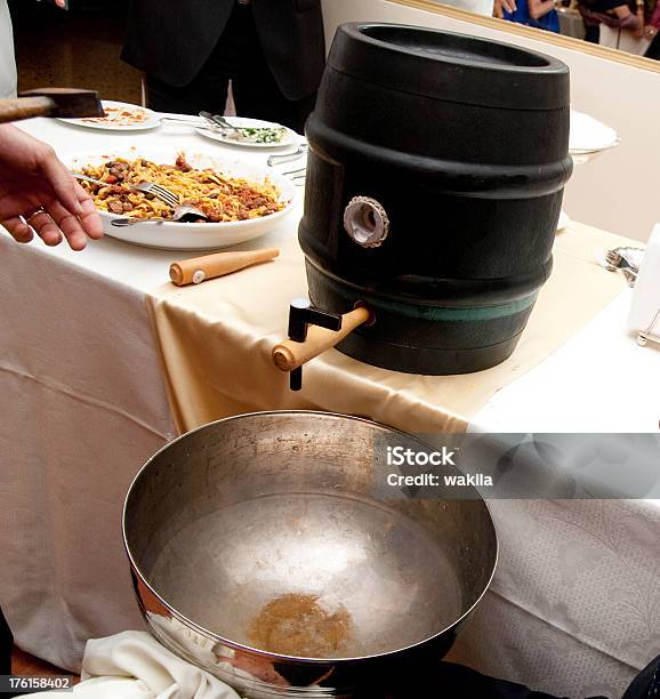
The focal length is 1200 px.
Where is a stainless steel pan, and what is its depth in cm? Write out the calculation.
Location: (302, 555)
Endpoints: (123, 514), (480, 596)
Span in the image = √((480 − 123)² + (596 − 514)²) = 366 px
Actual span ≈ 45.2 cm
Depth = focal length × actual span / span in the image = 1200 × 45.2 / 366 = 148.2 cm
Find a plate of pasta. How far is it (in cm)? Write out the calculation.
Location: (191, 185)
Endpoints: (81, 183), (291, 208)
Span in the image = √((291 − 81)² + (208 − 183)²) = 211 px
Actual span ≈ 34.3 cm
Depth = focal length × actual span / span in the image = 1200 × 34.3 / 211 = 195.1 cm
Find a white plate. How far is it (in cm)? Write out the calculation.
Location: (191, 230)
Endpoints: (67, 163), (287, 214)
Span in the image = √((287 − 67)² + (214 − 163)²) = 226 px
Actual span ≈ 33.9 cm
Depth = focal length × actual span / span in the image = 1200 × 33.9 / 226 = 180.0 cm
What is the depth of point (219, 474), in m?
1.53
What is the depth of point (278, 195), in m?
2.00
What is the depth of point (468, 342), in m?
1.54
